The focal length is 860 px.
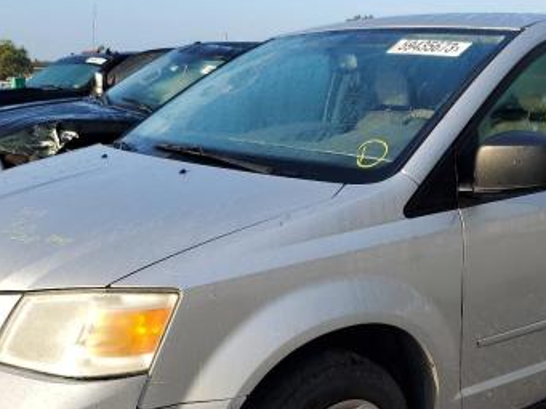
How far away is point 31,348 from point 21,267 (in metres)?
0.23

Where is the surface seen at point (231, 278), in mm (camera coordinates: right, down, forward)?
(-109, 195, 2265)

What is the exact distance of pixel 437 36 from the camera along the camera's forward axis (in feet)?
11.0

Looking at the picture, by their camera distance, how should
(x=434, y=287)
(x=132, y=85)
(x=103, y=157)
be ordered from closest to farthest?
1. (x=434, y=287)
2. (x=103, y=157)
3. (x=132, y=85)

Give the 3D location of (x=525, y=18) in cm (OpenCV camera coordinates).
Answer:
(101, -74, 341)

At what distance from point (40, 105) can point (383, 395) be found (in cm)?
497

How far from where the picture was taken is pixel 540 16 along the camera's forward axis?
3430mm

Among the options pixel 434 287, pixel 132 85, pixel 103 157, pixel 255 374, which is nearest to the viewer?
pixel 255 374

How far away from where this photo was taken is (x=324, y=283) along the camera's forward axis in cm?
242

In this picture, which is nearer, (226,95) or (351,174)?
(351,174)

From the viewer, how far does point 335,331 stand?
2.48 metres

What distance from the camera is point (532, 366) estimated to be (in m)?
3.10

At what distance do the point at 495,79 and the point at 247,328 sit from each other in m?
1.34

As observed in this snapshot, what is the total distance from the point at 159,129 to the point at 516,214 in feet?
5.03

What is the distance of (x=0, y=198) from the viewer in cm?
290

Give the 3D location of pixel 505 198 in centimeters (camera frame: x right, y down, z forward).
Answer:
(79, -2, 290)

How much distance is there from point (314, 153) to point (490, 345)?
2.96ft

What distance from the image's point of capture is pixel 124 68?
32.6ft

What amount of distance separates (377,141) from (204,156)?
64 cm

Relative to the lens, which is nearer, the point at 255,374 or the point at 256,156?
the point at 255,374

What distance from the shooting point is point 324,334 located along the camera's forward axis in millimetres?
2430

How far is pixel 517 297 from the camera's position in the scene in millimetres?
2938

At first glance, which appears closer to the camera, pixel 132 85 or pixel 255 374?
pixel 255 374
